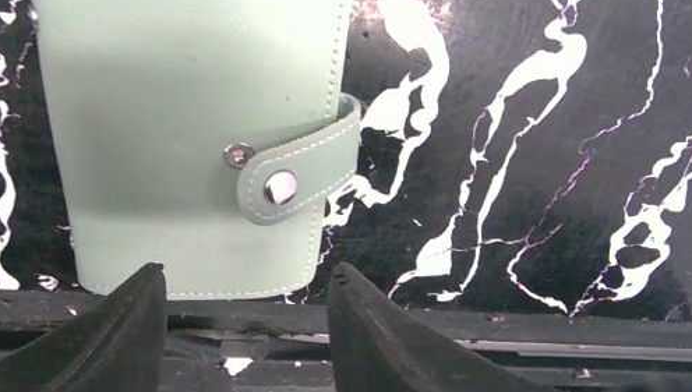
[request] Which sits in front relative to the camera, the surface at (70, 198) or the surface at (129, 10)?
[reply] surface at (129, 10)
[request] Which sits in front relative to the camera, the surface at (480, 219) or the surface at (468, 76)?
[reply] surface at (468, 76)
[request] depth from camera for the surface at (85, 247)
Measure in cm.
[reply] 17.6
[request] i need the depth for the surface at (422, 57)
Measure in cm.
[reply] 17.9
[request] Is the gap between the camera and the surface at (143, 235) smaller than 40 cm?
[reply] yes
[request] Could you tell me how far apart the surface at (70, 198) and the surface at (422, 57) really are in cm?
[reply] 11.0
